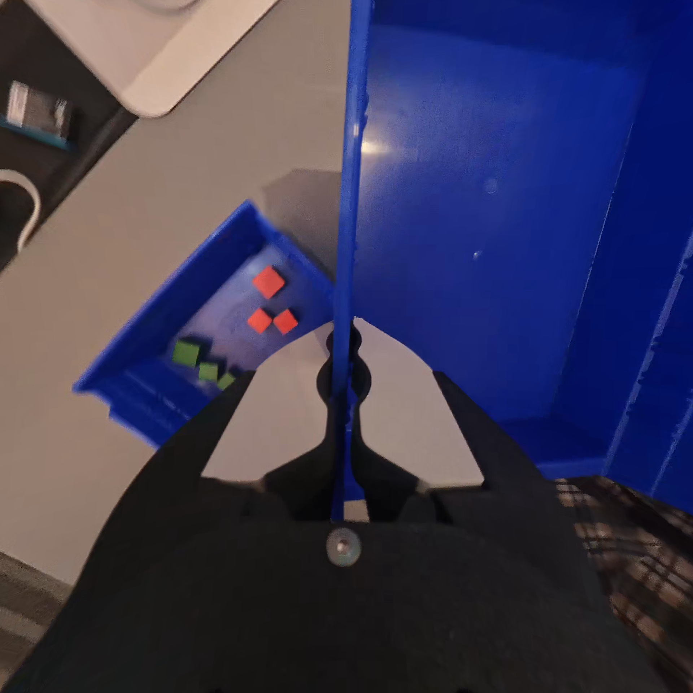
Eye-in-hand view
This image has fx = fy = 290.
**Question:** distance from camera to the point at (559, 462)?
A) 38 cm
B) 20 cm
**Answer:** B) 20 cm

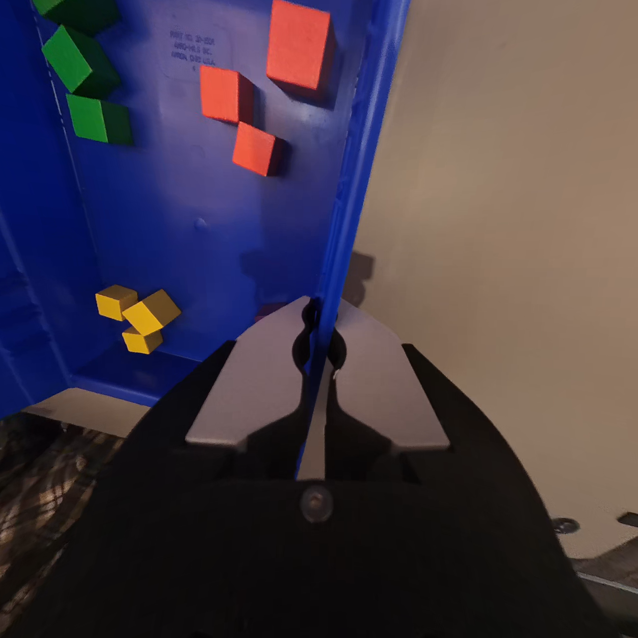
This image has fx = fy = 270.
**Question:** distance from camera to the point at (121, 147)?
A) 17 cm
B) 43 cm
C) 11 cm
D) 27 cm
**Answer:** A) 17 cm

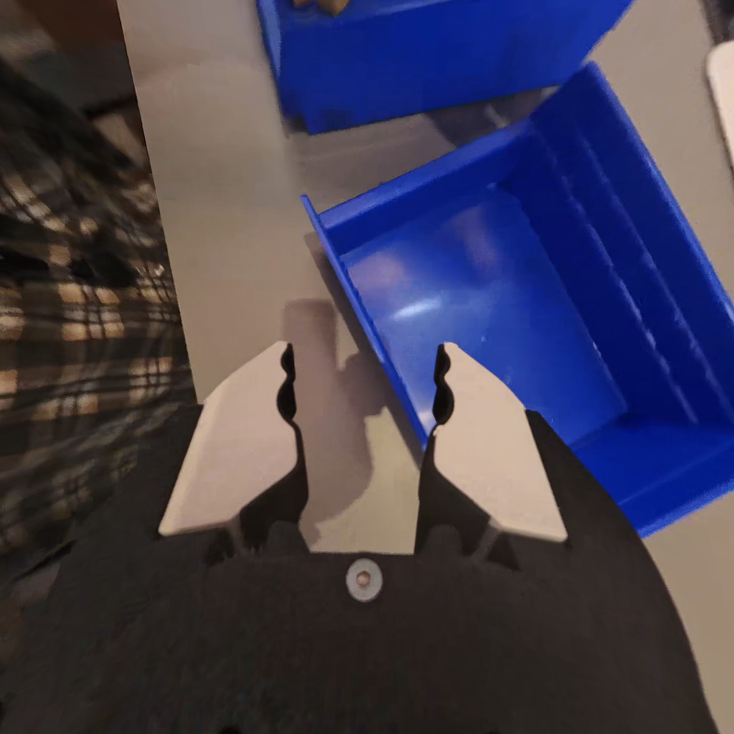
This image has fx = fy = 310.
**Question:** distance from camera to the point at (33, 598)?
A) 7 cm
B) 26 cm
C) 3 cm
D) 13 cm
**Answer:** B) 26 cm

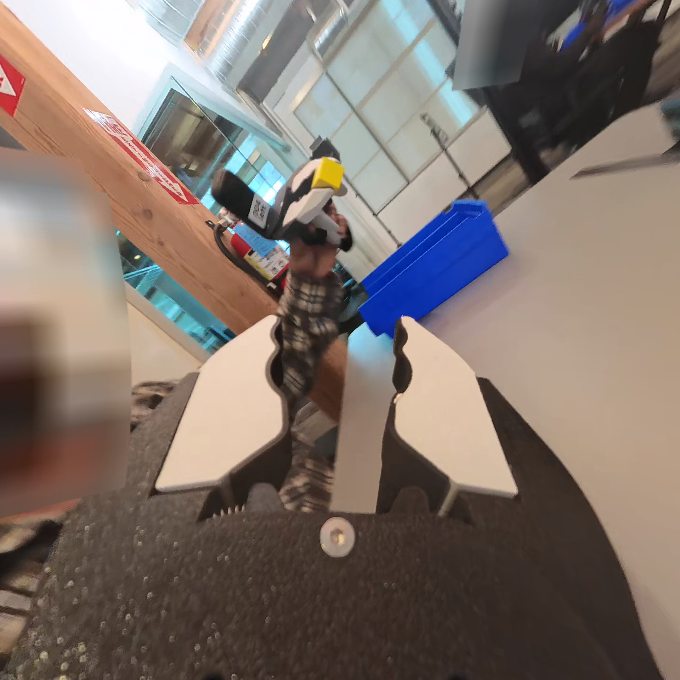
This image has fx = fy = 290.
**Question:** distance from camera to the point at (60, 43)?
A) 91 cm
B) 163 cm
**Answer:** B) 163 cm

